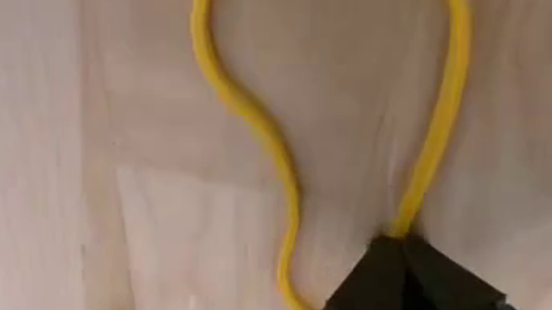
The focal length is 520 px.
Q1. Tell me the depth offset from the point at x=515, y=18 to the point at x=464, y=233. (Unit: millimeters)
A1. 27

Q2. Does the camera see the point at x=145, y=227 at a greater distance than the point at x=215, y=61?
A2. yep

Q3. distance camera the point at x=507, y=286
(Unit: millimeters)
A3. 107

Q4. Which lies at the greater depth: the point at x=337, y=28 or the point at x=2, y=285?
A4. point at x=2, y=285

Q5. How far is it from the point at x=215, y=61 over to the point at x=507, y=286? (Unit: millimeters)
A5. 77

